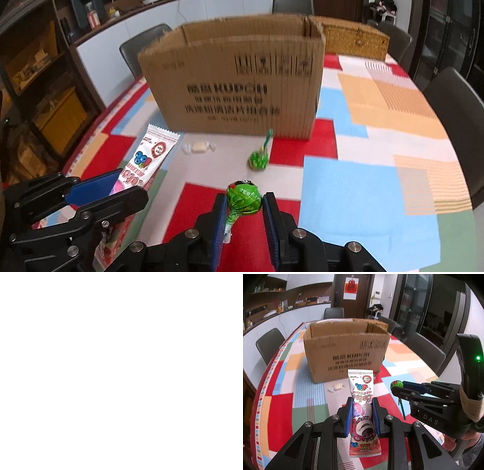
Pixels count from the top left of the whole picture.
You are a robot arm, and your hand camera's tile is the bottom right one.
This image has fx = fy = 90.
Question: Verify: the open cardboard box near 347,351 has smaller depth from the camera than the long pink-and-white snack packet near 361,393.
A: Yes B: No
Answer: B

Question: Depth reading at the surface at 414,372?
A: 39 cm B: 23 cm
Answer: A

Question: How far away from the viewer does the surface at 438,395 sit?
A: 12 cm B: 7 cm
Answer: A

Question: How far is the surface at 406,334 from me, looking through this camera?
A: 88 cm B: 481 cm C: 273 cm D: 155 cm
Answer: D

Question: Which is at a greater distance from the camera, the surface at 339,443 or the surface at 387,410?
A: the surface at 339,443 B: the surface at 387,410
Answer: B

